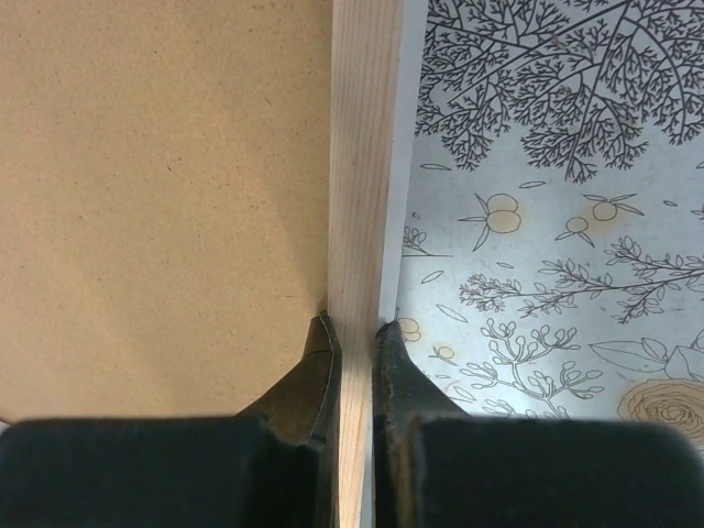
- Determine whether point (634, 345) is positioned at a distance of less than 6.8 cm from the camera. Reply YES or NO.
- NO.
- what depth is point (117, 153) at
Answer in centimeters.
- Approximately 15.1 cm.
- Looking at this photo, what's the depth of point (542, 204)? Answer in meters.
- Approximately 0.149 m.
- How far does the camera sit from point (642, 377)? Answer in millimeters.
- Approximately 173 mm.
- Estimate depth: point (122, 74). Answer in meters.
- Approximately 0.135 m.
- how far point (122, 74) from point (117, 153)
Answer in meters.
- Approximately 0.026 m.
